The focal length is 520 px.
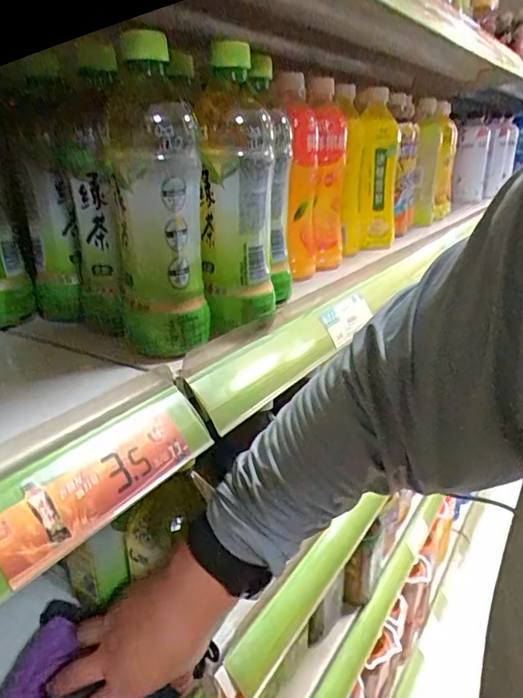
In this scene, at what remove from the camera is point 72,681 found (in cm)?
42.1

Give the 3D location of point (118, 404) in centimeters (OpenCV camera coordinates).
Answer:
(-8.8, 3.4, 31.4)

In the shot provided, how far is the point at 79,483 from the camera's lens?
10.66 inches

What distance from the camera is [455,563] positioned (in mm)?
1524

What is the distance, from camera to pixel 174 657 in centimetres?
38.4

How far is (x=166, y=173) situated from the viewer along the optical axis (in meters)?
0.346

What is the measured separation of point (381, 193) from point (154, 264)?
20.19 inches

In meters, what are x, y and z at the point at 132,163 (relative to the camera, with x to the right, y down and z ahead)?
(-0.087, -0.125, 0.347)

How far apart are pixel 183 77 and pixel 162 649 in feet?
1.485

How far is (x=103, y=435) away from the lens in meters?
0.297

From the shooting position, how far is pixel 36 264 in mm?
481

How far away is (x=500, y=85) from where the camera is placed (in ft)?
5.074

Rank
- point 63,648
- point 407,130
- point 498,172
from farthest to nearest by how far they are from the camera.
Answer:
1. point 498,172
2. point 407,130
3. point 63,648

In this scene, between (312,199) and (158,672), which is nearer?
(158,672)

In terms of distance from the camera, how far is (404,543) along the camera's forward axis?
1.042m

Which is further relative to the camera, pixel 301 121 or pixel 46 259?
pixel 301 121

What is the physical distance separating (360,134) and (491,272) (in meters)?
0.525

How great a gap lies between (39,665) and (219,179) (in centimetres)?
45.8

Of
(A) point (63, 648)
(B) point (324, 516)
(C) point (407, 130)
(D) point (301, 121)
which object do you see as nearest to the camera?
(B) point (324, 516)

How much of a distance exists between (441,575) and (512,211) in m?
1.466

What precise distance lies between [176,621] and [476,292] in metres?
0.314

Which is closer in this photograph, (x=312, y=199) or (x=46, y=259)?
(x=46, y=259)

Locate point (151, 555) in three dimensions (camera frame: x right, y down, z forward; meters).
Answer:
(-0.096, 0.180, 0.449)
